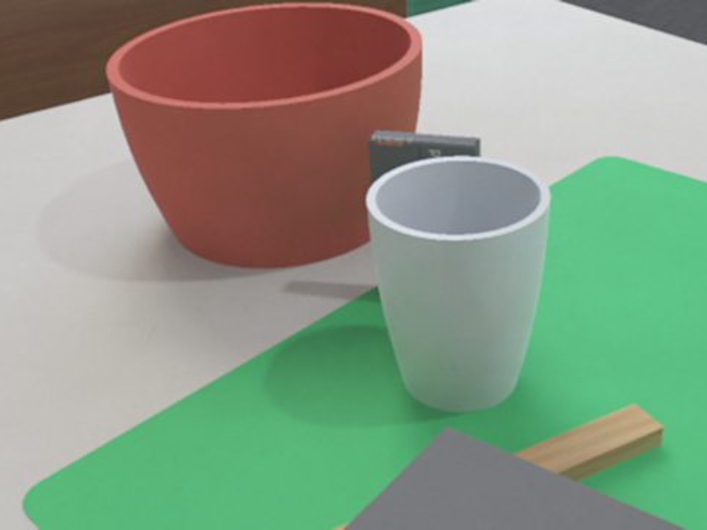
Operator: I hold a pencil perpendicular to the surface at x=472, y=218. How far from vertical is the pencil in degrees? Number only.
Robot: 85
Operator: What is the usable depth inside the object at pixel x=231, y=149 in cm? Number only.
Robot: 6.9
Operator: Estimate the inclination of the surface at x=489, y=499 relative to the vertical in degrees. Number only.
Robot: 90
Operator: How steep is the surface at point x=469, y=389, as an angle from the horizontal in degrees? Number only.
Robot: 79
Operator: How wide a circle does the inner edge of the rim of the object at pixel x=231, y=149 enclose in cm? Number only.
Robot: 11.8
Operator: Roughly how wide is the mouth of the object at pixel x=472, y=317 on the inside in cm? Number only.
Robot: 4.8
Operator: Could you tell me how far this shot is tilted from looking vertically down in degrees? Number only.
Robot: 59
